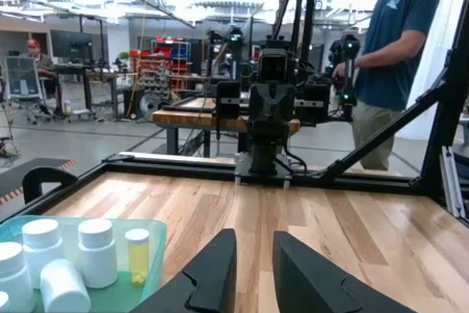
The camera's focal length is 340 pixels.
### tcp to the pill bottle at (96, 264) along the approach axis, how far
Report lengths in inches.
Still 8.7 inches.

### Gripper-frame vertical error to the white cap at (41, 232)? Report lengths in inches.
The up/down move of the end effector in its own frame that lines it up with the white cap at (41, 232) is 4.3 inches down.

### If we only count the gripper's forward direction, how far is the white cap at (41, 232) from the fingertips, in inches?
8.8 inches more.

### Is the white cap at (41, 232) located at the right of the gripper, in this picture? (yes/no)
no

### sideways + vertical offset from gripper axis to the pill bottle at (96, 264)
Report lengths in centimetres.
Move the gripper 15.5 centimetres left and 14.7 centimetres down.

